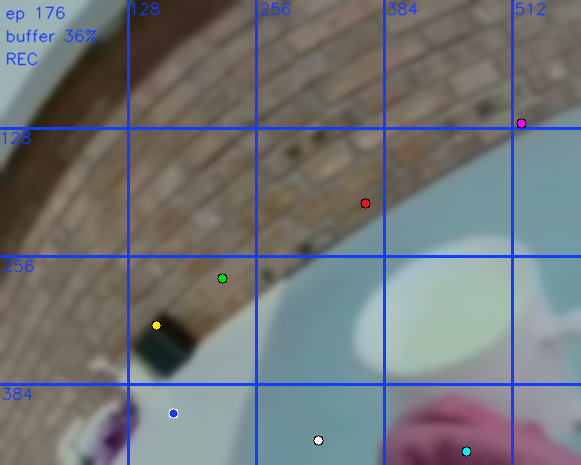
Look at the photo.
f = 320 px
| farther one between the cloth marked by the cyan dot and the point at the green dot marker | The point at the green dot marker. |
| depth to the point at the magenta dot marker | 60 centimeters. |
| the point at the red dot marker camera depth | 69 centimeters. |
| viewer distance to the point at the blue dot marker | 52 centimeters. |
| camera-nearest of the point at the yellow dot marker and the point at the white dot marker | The point at the white dot marker. |
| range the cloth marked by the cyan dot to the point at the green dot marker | 74 centimeters. |
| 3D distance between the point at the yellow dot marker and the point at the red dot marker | 54 centimeters. |
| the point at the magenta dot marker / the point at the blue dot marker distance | 91 centimeters. |
